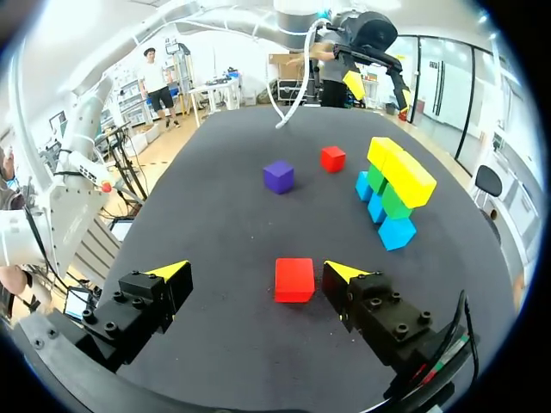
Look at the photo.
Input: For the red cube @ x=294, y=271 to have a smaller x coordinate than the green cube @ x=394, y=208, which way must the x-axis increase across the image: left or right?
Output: Right
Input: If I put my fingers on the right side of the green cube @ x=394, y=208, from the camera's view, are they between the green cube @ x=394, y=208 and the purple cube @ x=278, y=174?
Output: No
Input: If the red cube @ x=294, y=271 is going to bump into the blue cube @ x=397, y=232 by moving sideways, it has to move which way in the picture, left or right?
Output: Right
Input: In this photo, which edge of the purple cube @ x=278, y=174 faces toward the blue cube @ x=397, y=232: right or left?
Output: Right
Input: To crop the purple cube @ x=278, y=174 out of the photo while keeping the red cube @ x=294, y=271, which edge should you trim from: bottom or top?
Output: Top
